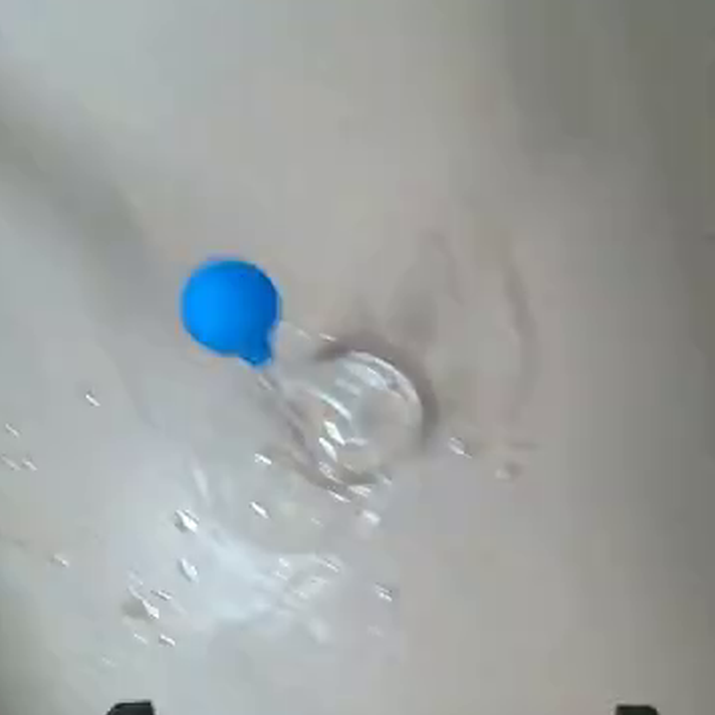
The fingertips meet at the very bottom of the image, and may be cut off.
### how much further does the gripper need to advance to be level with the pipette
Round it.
Roughly 12 cm

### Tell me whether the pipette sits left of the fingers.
Yes

